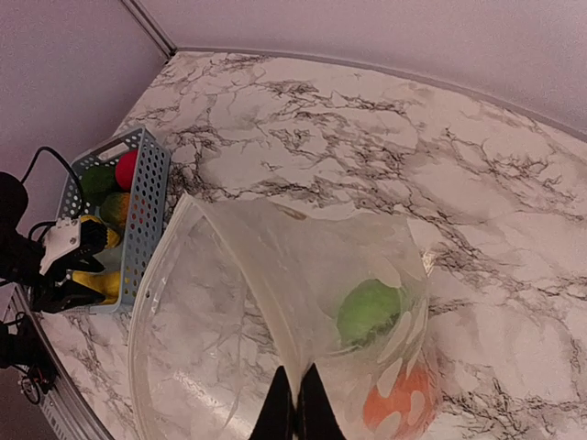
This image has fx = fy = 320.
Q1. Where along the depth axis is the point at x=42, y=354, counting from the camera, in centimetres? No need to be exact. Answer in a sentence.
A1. It's roughly 46 centimetres from the lens.

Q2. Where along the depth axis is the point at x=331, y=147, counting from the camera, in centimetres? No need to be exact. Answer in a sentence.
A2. It's roughly 42 centimetres from the lens.

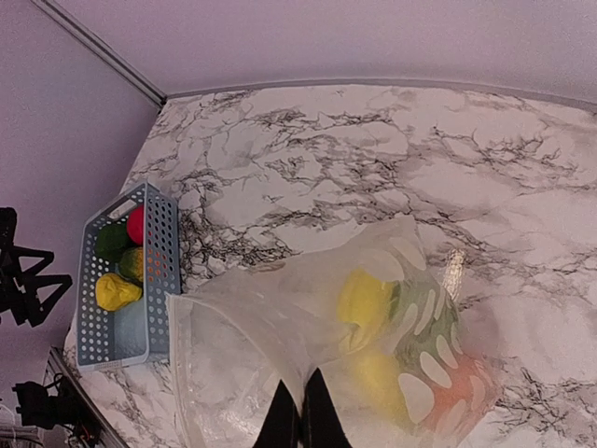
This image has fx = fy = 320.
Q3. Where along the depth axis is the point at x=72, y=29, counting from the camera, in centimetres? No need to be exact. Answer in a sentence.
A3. It's roughly 54 centimetres from the lens.

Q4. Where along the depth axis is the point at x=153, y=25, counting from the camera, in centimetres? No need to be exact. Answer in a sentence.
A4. It's roughly 51 centimetres from the lens.

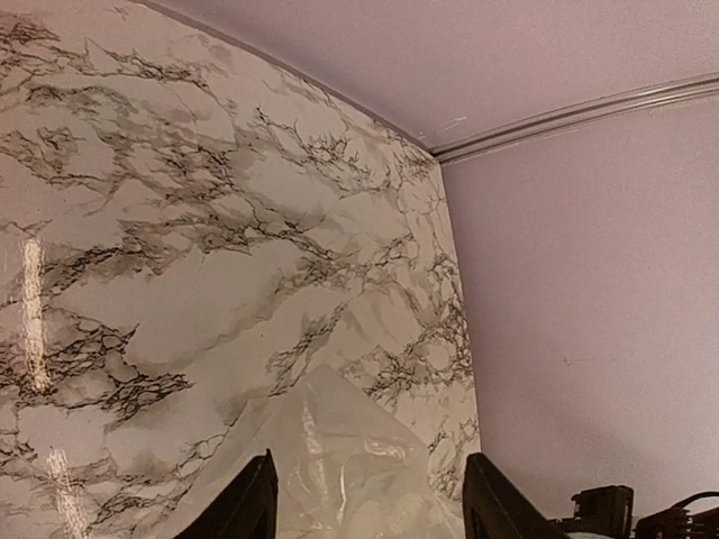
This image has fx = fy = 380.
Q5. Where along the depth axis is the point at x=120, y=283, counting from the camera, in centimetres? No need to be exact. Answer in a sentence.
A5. It's roughly 21 centimetres from the lens.

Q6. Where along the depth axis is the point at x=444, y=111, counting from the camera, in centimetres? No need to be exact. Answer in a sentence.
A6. It's roughly 59 centimetres from the lens.

